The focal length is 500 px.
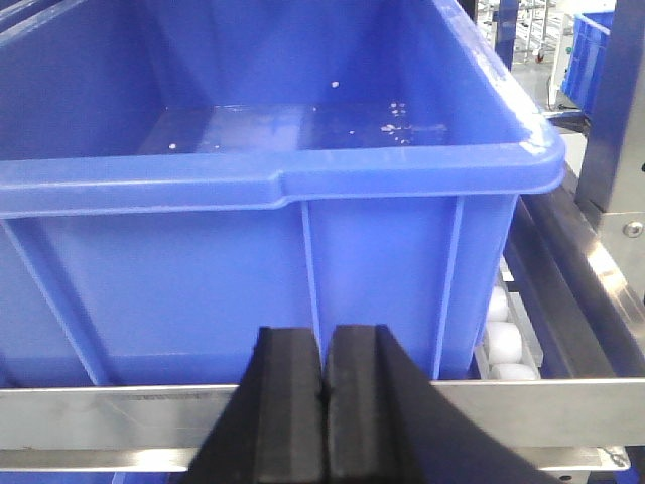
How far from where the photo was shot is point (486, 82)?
261mm

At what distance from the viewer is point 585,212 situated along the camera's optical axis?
1.325 feet

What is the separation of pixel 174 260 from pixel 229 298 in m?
0.036

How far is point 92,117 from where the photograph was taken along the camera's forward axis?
0.480m

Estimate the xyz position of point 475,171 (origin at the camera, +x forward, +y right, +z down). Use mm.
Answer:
(198, 61, -22)

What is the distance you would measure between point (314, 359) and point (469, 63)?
0.245 metres

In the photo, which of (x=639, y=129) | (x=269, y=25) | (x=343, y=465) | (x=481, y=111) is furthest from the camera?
(x=269, y=25)

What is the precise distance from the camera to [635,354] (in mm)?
302

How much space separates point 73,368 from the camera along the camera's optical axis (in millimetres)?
302

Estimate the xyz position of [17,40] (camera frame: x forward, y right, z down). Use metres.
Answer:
(0.380, -0.232, -0.142)

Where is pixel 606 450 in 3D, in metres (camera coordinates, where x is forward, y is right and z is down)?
(0.318, 0.180, 0.142)

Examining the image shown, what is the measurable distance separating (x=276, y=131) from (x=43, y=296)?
385 mm

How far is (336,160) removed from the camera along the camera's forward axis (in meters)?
0.206

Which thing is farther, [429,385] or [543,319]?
[543,319]

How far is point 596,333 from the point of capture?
13.56 inches

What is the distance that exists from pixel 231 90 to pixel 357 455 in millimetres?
636

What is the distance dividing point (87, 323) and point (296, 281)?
12.3cm

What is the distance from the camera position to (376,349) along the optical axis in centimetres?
10.3

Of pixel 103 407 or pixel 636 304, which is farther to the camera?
pixel 636 304

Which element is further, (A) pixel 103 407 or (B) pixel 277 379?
(A) pixel 103 407

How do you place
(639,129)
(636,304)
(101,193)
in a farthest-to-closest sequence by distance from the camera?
(639,129), (636,304), (101,193)

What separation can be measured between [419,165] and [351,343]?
0.111 m

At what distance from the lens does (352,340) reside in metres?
0.106
